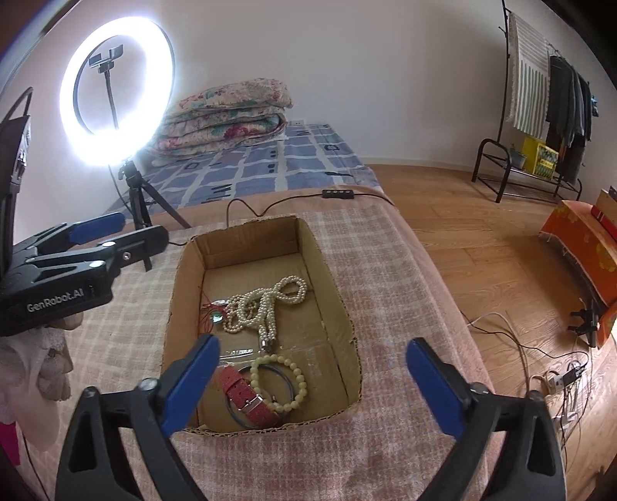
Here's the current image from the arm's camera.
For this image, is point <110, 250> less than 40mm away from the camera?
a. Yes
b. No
b
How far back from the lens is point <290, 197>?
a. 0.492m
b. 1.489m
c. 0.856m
a
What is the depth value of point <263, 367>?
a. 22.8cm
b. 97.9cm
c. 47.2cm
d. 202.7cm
a
